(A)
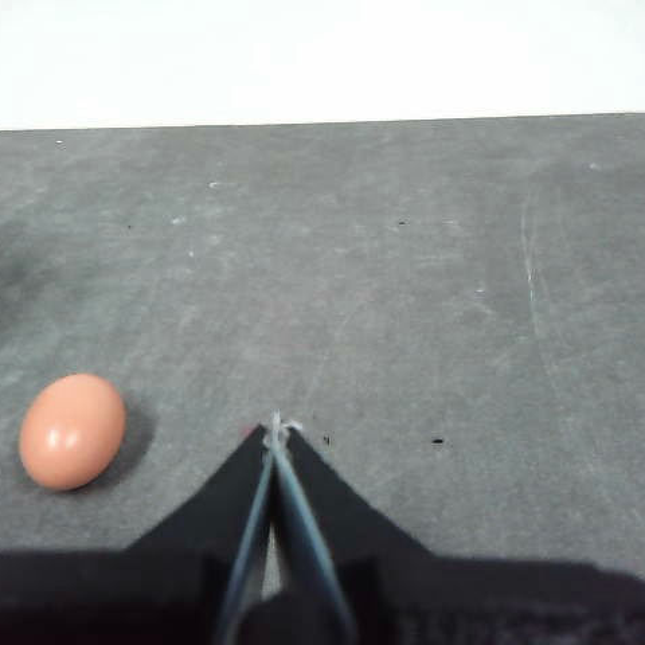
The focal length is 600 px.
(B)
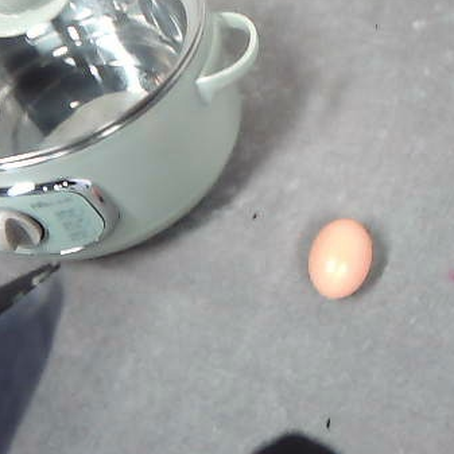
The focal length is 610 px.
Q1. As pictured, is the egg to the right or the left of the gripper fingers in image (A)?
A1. Left.

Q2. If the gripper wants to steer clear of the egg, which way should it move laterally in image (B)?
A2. Left.

